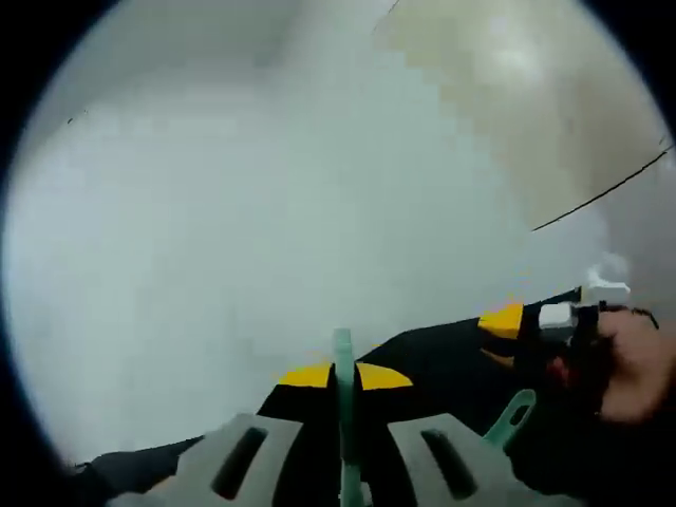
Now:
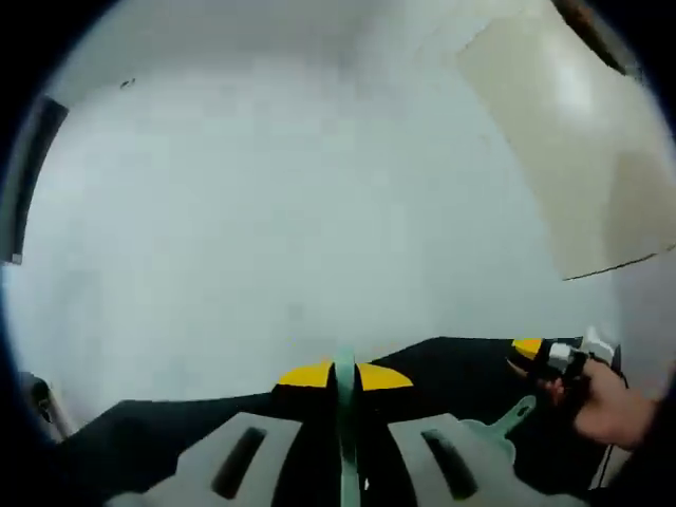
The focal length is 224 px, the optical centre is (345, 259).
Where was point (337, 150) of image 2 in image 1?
[269, 151]
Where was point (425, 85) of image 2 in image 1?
[352, 67]
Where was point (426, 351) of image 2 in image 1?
[395, 349]
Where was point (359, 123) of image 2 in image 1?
[293, 121]
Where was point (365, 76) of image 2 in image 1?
[298, 75]
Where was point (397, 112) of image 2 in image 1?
[329, 102]
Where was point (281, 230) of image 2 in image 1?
[215, 241]
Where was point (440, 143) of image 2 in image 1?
[374, 120]
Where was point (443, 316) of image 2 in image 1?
[410, 308]
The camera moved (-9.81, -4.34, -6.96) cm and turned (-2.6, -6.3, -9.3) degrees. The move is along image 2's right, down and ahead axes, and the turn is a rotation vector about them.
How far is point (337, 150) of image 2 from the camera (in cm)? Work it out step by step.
Same point in image 1: (269, 151)
Lens distortion: too large to triangulate
Depth ≈ 80.3 cm
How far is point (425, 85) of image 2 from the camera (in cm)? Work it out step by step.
Same point in image 1: (352, 67)
Lens distortion: too large to triangulate
Depth ≈ 60.8 cm
